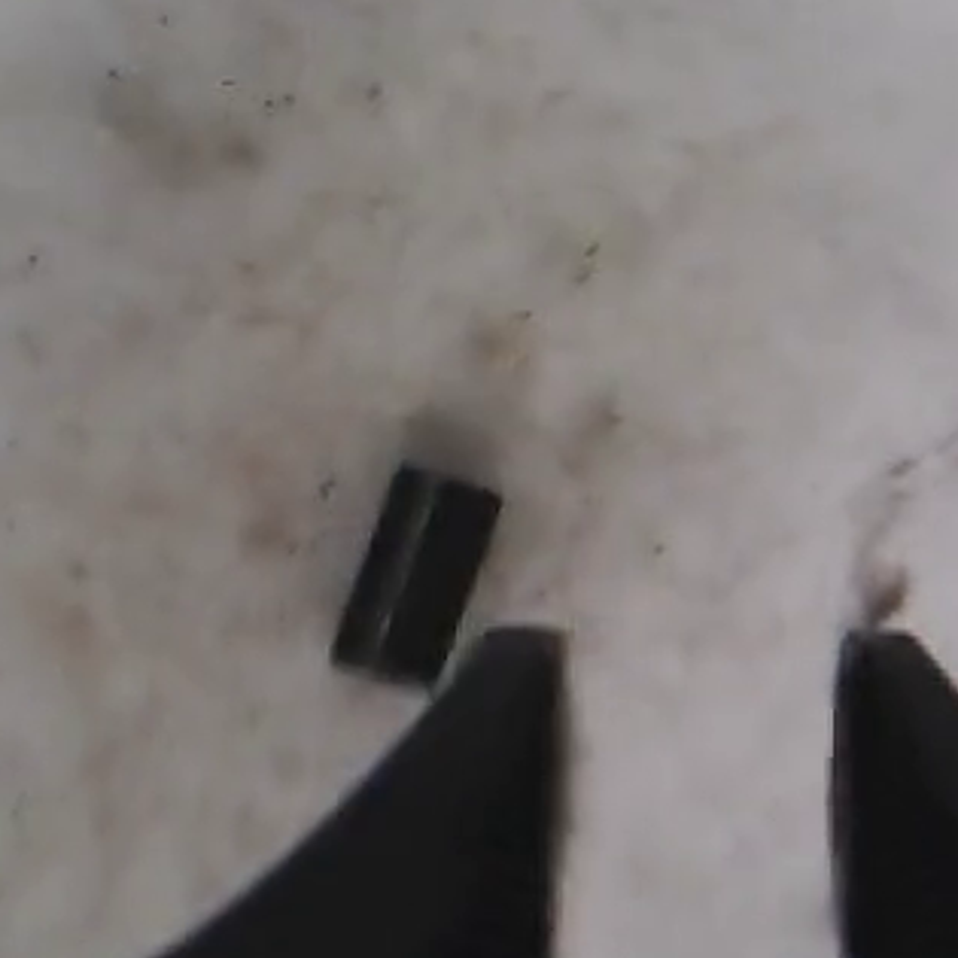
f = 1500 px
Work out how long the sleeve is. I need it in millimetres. 34 mm
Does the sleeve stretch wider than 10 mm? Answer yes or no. yes
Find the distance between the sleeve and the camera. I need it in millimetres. 245 mm
